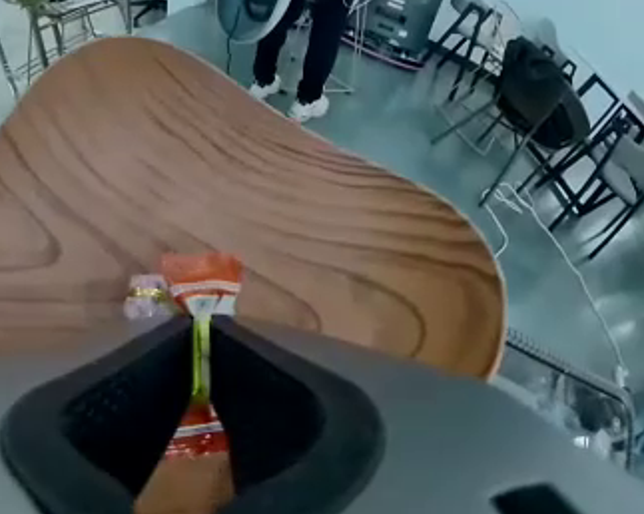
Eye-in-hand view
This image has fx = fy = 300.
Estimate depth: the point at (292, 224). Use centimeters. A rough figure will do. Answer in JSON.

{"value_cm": 17}

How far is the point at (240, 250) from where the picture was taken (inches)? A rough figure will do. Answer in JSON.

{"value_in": 7}

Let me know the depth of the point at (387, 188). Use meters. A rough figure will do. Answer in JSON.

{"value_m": 0.16}

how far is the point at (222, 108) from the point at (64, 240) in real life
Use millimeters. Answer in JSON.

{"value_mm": 121}

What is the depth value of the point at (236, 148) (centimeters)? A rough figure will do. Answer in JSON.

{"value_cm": 16}

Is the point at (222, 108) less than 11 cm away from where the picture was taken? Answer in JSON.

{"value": false}

